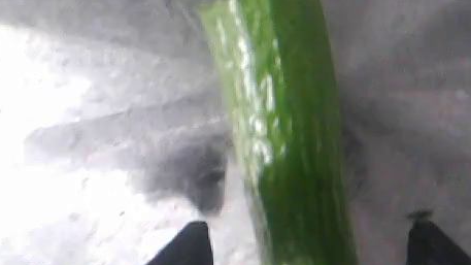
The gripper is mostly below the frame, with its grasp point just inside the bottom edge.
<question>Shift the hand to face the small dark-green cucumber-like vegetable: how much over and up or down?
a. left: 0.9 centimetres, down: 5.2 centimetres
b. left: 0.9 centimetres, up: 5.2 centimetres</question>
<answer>b. left: 0.9 centimetres, up: 5.2 centimetres</answer>
